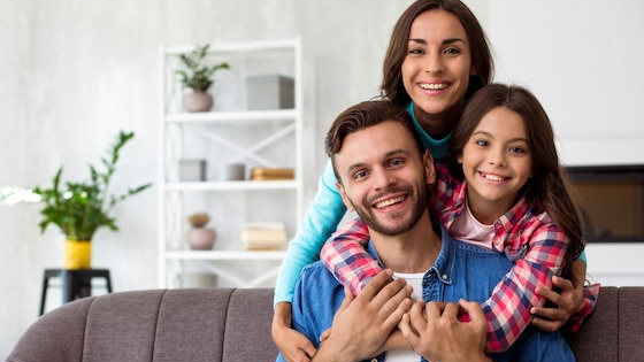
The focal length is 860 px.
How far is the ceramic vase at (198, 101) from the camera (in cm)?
504.7
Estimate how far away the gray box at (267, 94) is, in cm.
498.0
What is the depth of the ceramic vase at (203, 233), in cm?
509.0
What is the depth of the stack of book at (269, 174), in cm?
495.3
